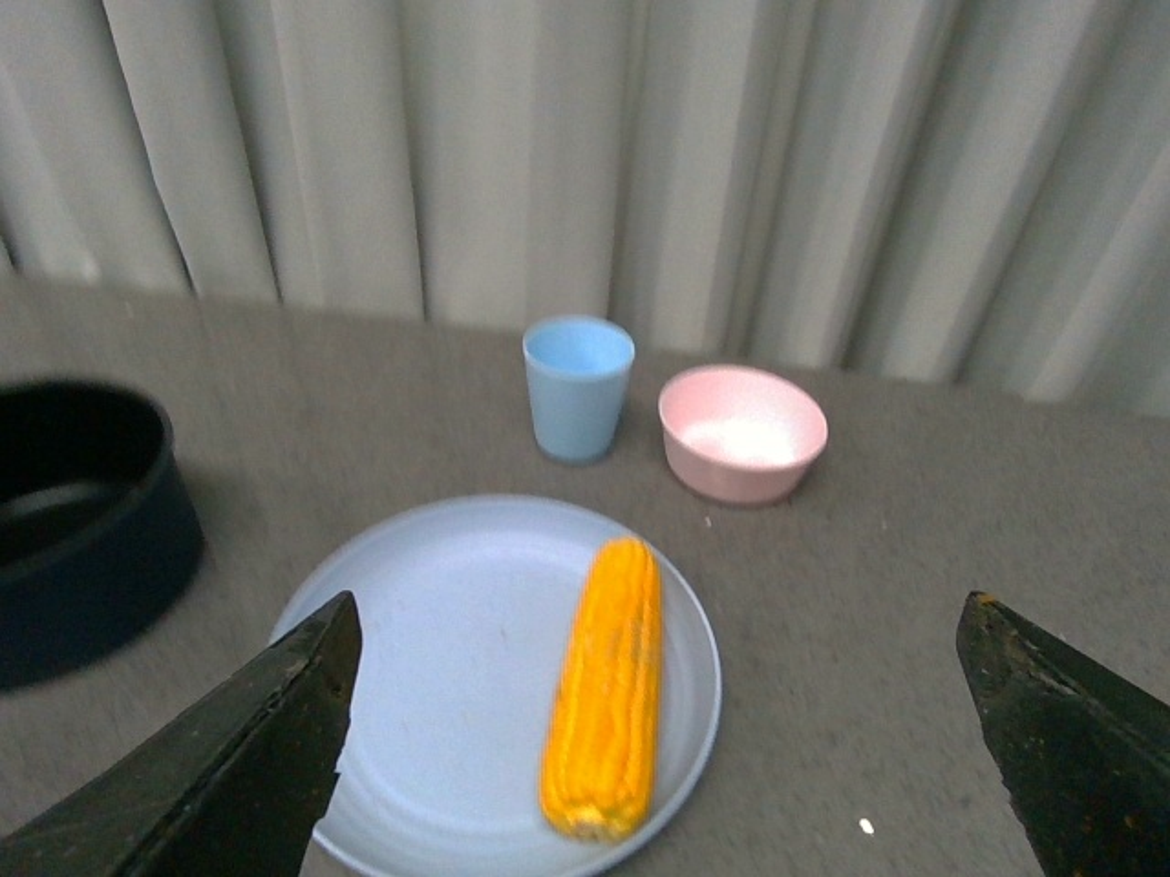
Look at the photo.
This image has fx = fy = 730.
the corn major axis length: 154 millimeters
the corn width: 48 millimeters
